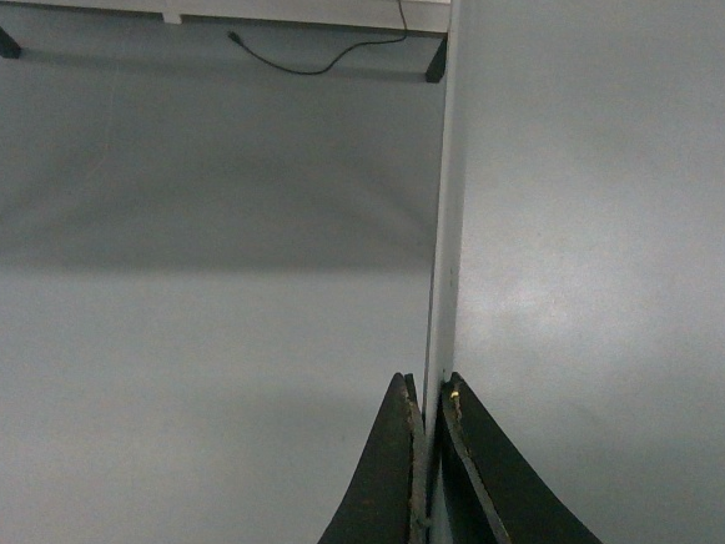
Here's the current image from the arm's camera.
What is the depth value of the spot at pixel (708, 149)?
A: 0.130 meters B: 0.062 meters C: 0.029 meters
A: 0.130 meters
What is the depth value of the spot at pixel (436, 316)?
A: 0.188 meters B: 0.105 meters
B: 0.105 meters
What is the depth value of the spot at pixel (443, 368)?
A: 0.092 meters B: 0.169 meters
A: 0.092 meters
What is the depth value of the spot at pixel (594, 276)?
A: 0.799 meters B: 0.417 meters C: 0.218 meters D: 0.114 meters
D: 0.114 meters
What is the depth value of the spot at pixel (721, 514)?
A: 0.198 meters B: 0.058 meters C: 0.107 meters D: 0.031 meters
C: 0.107 meters
What is the depth value of the spot at pixel (620, 443)?
A: 0.107 meters B: 0.062 meters
A: 0.107 meters
What's the distance from my viewpoint to the spot at pixel (570, 471)?
A: 0.269 meters B: 0.106 meters C: 0.169 meters
B: 0.106 meters
Estimate the distance that separates the spot at pixel (594, 276) and the spot at pixel (443, 368).
A: 0.022 meters B: 0.047 meters
B: 0.047 meters
